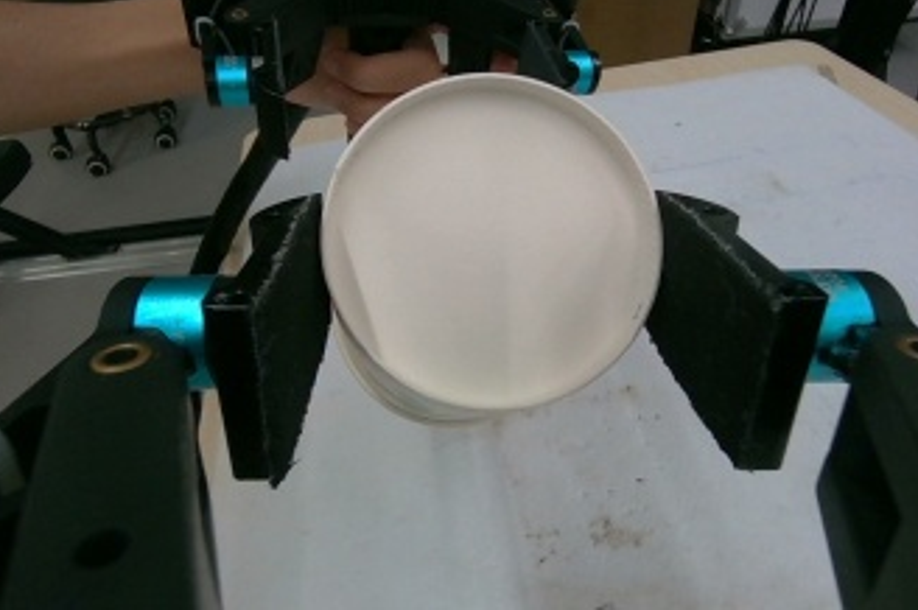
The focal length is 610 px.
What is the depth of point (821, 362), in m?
0.081
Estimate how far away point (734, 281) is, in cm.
8.3
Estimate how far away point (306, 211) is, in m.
0.097
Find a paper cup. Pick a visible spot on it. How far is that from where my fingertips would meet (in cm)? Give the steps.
Where the fingertips would meet: at (487, 308), depth ≈ 11.2 cm
Paper cup: at (491, 247), depth ≈ 10.1 cm
Ahead = object depth - fingertip depth = 10.1 - 11.2 = -1.1 cm
Right of the fingertips ≈ 0.0 cm
Down from the fingertips ≈ -1.1 cm
Straight-line distance = sqrt(ahead^2 + right^2 + down^2) = sqrt((-1.1)^2 + 0.0^2 + (-1.1)^2) = 1.6 cm
